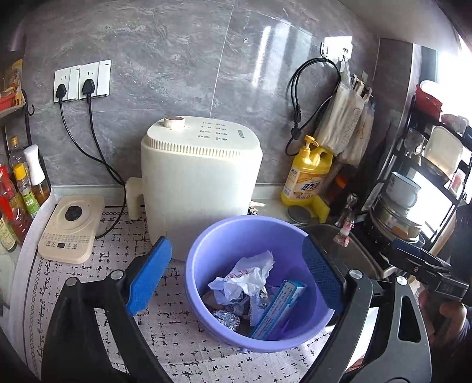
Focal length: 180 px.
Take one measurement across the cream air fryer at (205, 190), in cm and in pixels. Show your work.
True size: about 18.4 cm
Opposite edges: (141, 173), (249, 203)
Size in pixels = sqrt((249 - 141)^2 + (203 - 173)^2) = 112 px
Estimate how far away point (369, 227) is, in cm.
49.0
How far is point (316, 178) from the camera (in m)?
0.547
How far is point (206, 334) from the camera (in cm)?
23.3
